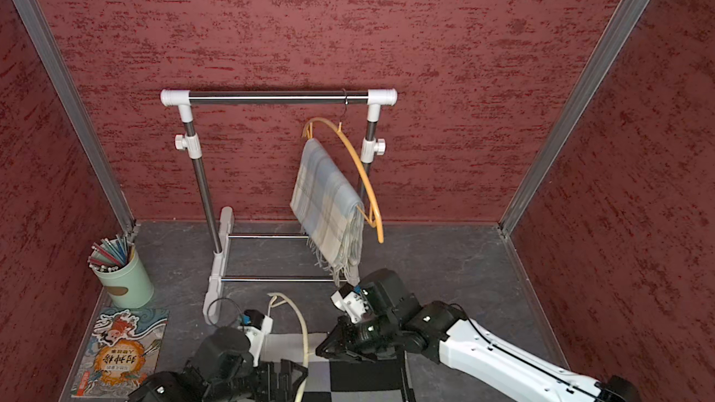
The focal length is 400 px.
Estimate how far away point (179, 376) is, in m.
0.574
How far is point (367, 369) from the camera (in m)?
0.924
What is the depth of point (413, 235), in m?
1.211
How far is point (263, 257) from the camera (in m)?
1.152
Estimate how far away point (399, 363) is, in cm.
93.4
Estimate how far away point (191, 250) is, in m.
1.166
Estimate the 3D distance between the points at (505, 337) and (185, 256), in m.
0.880
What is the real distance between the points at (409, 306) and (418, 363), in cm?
37.3
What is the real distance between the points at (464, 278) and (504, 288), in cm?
10.4
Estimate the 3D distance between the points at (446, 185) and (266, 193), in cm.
53.0
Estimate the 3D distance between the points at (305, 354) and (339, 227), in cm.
28.0
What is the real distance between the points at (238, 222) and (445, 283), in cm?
63.8
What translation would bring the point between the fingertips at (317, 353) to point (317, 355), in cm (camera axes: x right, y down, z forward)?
0.1, 0.1, -1.1
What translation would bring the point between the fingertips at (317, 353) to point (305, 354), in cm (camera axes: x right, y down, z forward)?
-2.2, 0.5, 1.5
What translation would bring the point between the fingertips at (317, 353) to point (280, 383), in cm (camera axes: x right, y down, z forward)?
-6.6, 2.0, -12.4
